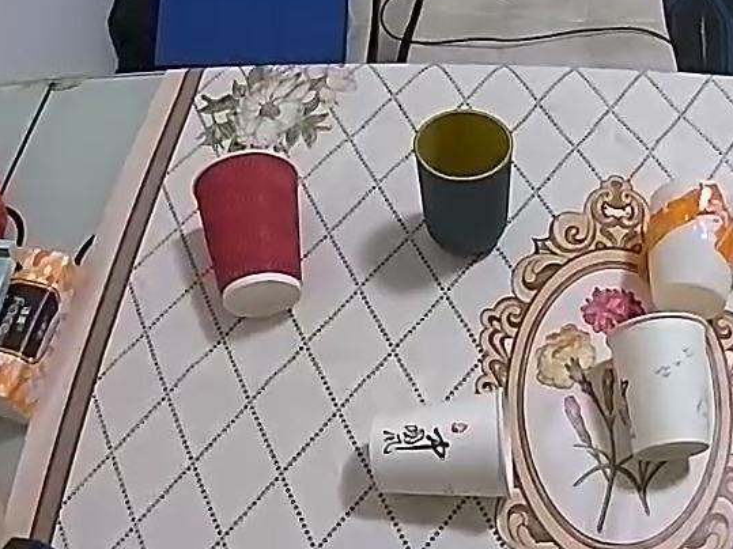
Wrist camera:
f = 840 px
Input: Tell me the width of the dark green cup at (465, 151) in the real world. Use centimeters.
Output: 6.5 centimeters or so.
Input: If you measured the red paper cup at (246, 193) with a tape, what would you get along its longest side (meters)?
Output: I'd put the red paper cup at (246, 193) at 0.126 meters.
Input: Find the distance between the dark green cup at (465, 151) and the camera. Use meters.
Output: It's about 0.623 meters away.
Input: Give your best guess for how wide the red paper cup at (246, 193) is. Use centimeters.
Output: It's about 7.3 centimeters across.
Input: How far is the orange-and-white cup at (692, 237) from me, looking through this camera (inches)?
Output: 22.9 inches or so.
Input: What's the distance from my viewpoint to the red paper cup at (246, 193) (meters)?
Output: 0.624 meters or so.
